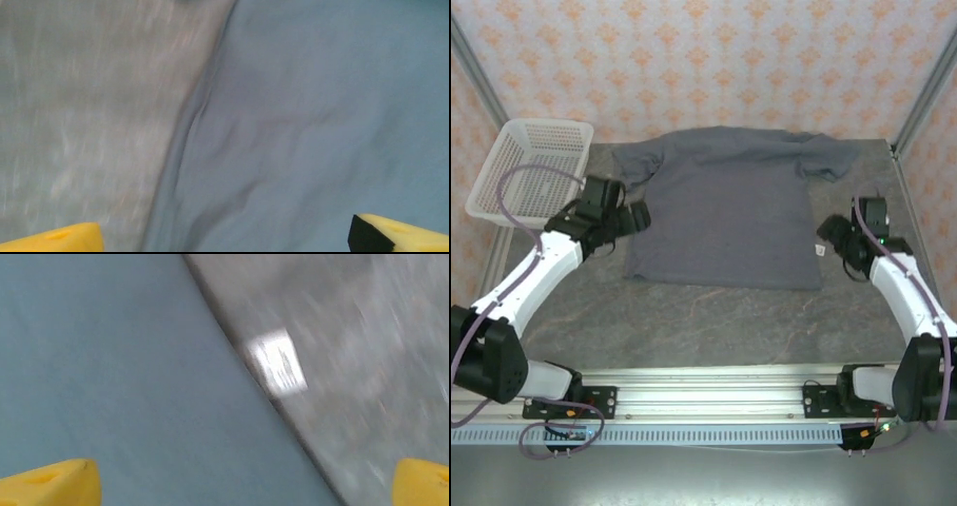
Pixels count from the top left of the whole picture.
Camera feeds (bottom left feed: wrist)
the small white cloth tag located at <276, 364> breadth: 2.5 cm
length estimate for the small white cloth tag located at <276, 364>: 3.8 cm
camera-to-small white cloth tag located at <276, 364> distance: 22.0 cm
